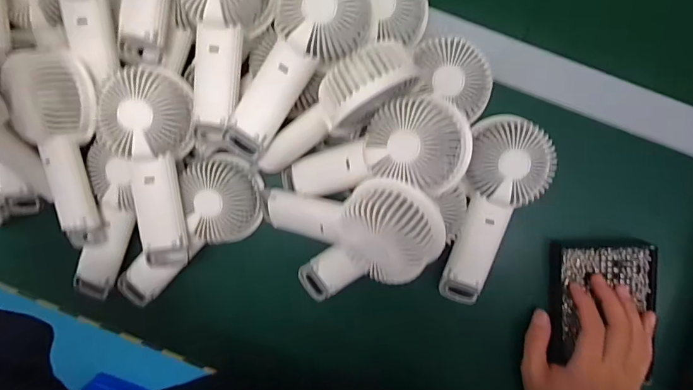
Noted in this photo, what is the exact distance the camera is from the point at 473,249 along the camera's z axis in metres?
0.382

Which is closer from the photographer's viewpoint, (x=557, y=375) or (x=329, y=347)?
(x=557, y=375)

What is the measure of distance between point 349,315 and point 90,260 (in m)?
0.284

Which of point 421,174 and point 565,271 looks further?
point 565,271

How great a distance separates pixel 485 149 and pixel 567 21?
54.5 centimetres

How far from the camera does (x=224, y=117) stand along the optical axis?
35.7 centimetres

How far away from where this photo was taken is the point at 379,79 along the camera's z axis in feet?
0.957

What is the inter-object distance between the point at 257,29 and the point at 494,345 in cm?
39.6

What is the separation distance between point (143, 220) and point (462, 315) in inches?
13.46

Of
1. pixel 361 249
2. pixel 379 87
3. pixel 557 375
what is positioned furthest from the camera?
pixel 557 375

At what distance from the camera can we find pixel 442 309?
45.1 cm

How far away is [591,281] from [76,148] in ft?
1.667

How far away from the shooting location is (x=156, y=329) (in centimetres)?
46.2

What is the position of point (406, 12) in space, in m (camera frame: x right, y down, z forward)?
(0.053, -0.163, 0.354)

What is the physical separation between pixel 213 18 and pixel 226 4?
0.053 ft

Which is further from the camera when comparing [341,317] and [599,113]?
[341,317]

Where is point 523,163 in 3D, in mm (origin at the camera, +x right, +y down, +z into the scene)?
(160, -28, 358)

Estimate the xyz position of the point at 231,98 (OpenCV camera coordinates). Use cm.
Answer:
(-10.3, -8.7, 35.7)

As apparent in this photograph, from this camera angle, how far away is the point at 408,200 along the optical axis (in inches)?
12.42

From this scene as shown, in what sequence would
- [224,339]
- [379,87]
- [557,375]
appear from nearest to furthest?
[379,87]
[557,375]
[224,339]

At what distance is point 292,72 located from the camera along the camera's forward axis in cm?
33.5

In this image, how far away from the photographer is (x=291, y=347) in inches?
18.01

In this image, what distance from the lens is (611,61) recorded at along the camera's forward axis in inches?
26.88
